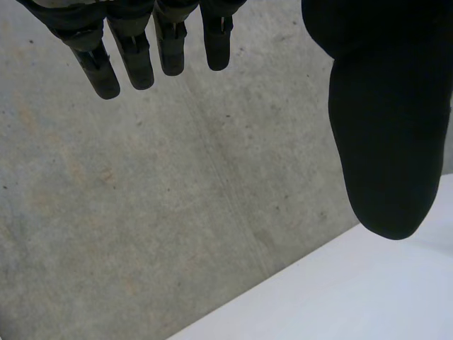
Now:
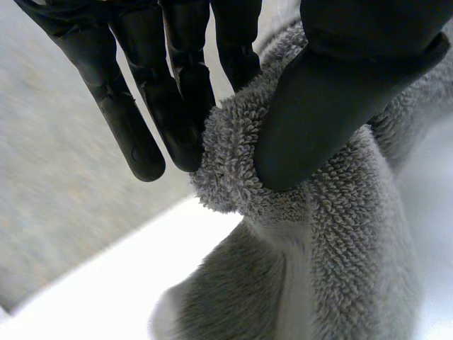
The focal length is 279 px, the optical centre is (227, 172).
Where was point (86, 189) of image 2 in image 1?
[140, 283]
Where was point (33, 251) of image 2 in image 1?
out of view
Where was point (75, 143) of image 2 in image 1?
[136, 237]
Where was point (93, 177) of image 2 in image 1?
[148, 271]
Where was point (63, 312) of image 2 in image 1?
out of view
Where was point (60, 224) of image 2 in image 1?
[110, 318]
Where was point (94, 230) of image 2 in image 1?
[141, 326]
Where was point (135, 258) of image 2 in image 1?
out of view
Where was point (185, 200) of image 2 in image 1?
[234, 299]
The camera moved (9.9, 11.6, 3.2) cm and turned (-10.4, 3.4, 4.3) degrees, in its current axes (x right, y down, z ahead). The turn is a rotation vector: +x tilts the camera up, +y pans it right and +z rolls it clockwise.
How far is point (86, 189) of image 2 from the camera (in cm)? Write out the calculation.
Same point in image 1: (140, 283)
Lens distortion: small
With the camera's turn undone = (140, 283) rotated by (10.4, -3.4, -4.3) degrees = (133, 236)
Shift in x = 133 − 86 = 47 px
Pixels from centre = 133 − 227 = -94 px
Depth = (focal length × move right − pixels from centre × move ahead) ÷ shift = (279 × 9.9 − (-94) × 3.2) ÷ 47 = (2762.1 − (-300.8)) ÷ 47 = 3062.9 ÷ 47 = 65.2 cm
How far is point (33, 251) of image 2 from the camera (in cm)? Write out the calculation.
Same point in image 1: out of view, so can't triangulate
Depth ≈ 61.9 cm
